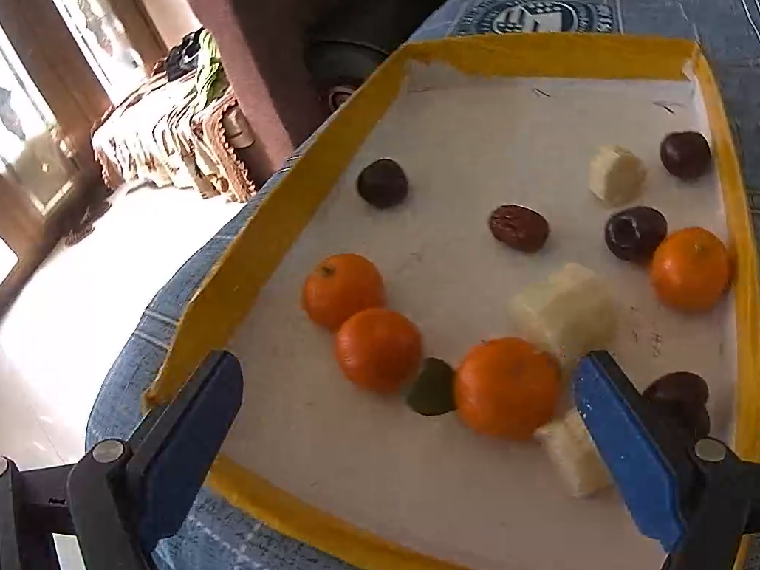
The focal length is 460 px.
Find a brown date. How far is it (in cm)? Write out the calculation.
Position in the image: (519, 228)
Endpoints: (490, 213), (546, 241)
Size in the image = √((546 − 490)² + (241 − 213)²) = 63 px
Actual size ≈ 3.1 cm
Depth = focal length × actual size / size in the image = 460 × 3.1 / 63 = 22.6 cm
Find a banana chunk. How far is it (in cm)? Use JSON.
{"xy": [571, 459], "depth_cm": 12.0}
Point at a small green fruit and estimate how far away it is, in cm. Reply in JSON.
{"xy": [432, 387], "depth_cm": 15.8}
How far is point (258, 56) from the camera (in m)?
1.233
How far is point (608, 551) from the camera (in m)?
0.112
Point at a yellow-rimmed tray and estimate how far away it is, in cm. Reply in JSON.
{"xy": [552, 47], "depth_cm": 29.9}
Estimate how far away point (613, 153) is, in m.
0.206
